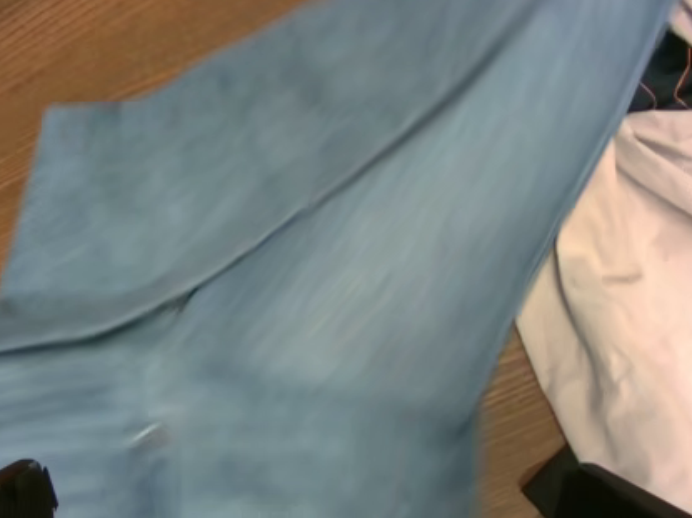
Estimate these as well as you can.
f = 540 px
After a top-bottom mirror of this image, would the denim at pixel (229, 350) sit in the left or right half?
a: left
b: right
a
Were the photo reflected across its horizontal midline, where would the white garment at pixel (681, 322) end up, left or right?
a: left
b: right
b
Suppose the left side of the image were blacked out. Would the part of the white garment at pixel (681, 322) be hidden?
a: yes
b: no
b
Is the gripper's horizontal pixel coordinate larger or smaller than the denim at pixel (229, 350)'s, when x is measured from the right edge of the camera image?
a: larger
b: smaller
b
